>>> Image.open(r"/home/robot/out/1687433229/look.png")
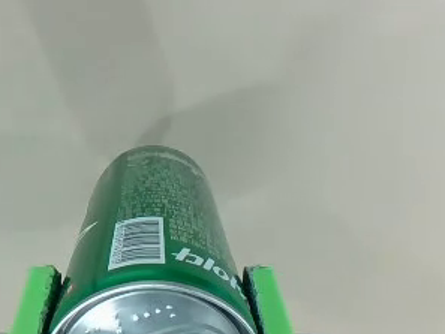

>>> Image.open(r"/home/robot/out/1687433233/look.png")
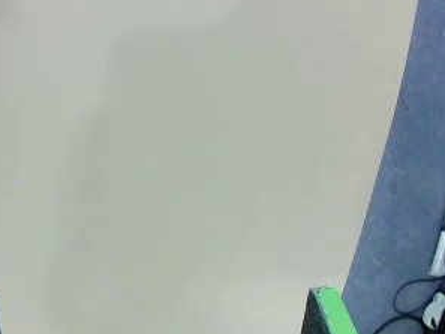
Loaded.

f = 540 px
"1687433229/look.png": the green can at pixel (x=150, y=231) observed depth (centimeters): 13.2
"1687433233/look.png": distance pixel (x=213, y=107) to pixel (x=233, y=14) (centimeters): 6.1
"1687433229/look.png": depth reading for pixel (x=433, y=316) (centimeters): 34.4
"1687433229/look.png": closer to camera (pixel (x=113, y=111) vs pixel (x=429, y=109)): pixel (x=113, y=111)
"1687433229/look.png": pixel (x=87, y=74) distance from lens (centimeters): 26.7
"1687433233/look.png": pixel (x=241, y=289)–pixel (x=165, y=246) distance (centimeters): 6.4
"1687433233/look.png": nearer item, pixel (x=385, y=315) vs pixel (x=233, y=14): pixel (x=233, y=14)
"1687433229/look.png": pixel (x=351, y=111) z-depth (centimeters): 30.3
